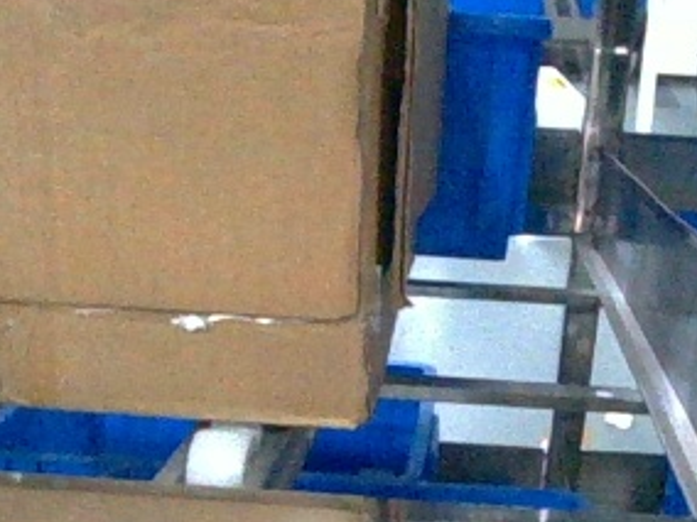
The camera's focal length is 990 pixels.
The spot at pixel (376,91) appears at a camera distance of 345 mm.
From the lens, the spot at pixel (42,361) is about 378 mm away.
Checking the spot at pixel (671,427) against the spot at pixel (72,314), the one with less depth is the spot at pixel (72,314).
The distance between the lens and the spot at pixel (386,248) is 383 mm.
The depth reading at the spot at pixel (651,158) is 928 mm.
